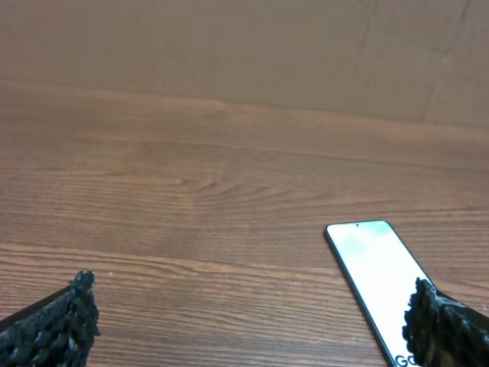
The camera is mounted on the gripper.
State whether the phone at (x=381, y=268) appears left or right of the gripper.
right
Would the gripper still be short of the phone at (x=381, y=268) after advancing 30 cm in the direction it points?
nope
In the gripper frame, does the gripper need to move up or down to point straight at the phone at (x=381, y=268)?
down
